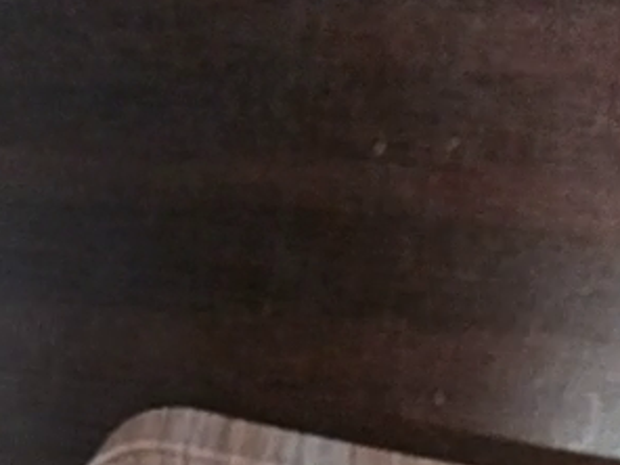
<question>Estimate the distance from the camera to the point at (65, 350). Measure in centimeters. No need to be exact.</question>
<answer>about 9 centimetres</answer>
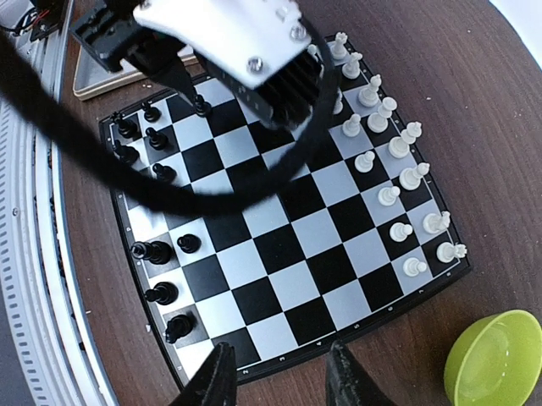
<question>Estimate the distance from the camera to the point at (94, 229). Measure in centimeters. No need to be exact.</question>
<answer>about 25 centimetres</answer>
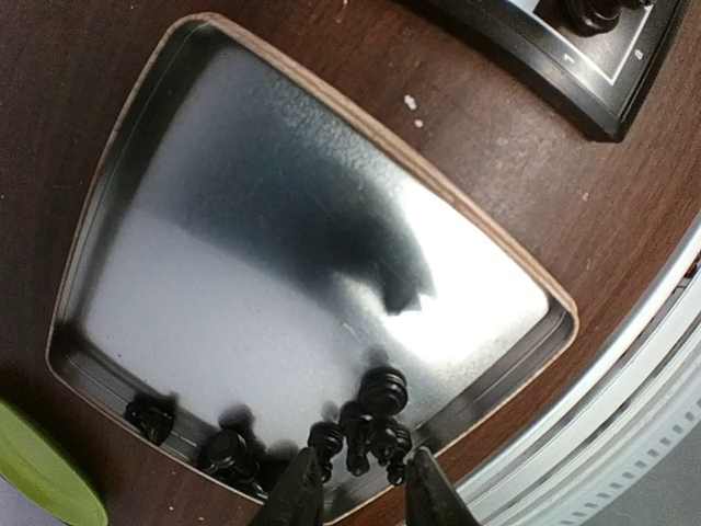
<question>Estimate the distance from the camera to the point at (375, 237). Measure in centimeters. No need to be exact.</question>
<answer>about 12 centimetres</answer>
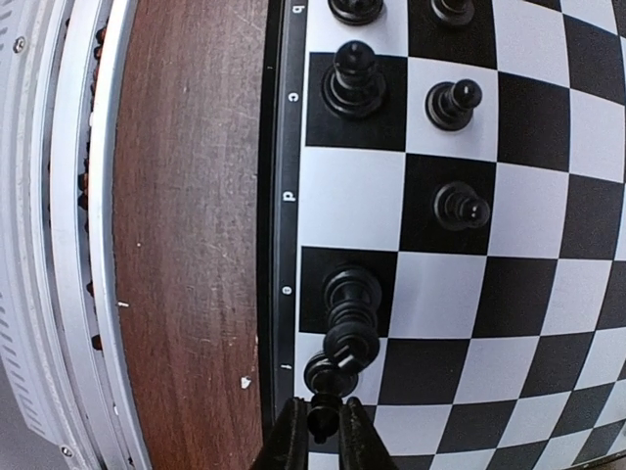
<question>Estimate the distance from the camera to the point at (153, 109). Measure in centimeters. No need to be exact.</question>
<answer>about 12 centimetres</answer>
